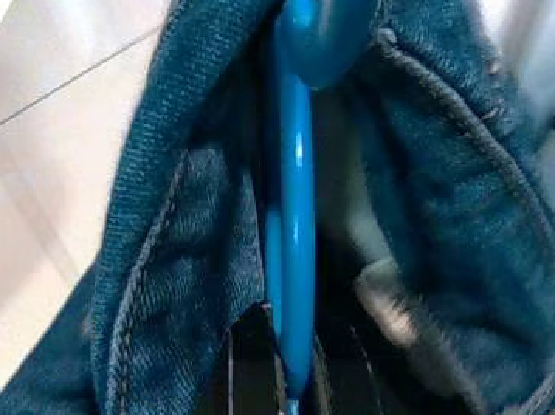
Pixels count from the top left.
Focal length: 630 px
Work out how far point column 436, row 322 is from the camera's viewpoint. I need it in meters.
~0.111 meters
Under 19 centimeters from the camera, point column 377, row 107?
yes
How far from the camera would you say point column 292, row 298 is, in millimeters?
~88 millimeters
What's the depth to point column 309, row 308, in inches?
~3.4 inches
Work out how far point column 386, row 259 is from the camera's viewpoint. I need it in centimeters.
~11.3 centimeters
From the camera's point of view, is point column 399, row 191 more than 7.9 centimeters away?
yes
